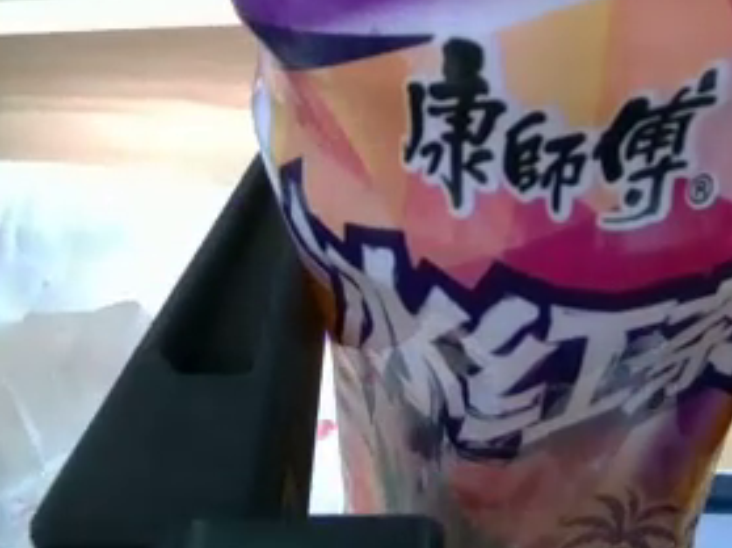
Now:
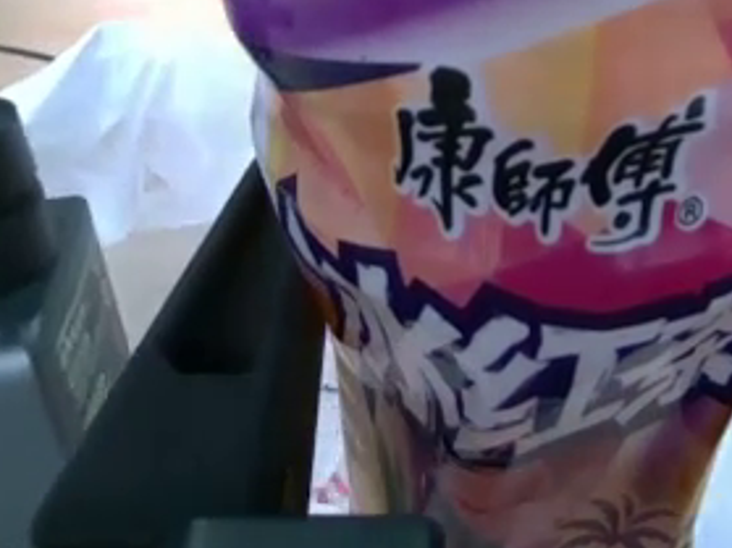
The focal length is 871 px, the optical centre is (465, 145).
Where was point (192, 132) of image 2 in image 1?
[54, 246]
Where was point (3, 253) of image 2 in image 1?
out of view
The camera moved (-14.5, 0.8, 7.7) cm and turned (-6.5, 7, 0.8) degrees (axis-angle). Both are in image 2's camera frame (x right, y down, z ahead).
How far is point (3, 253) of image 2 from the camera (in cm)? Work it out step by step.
Same point in image 1: out of view, so can't triangulate
Estimated depth ≈ 18.1 cm
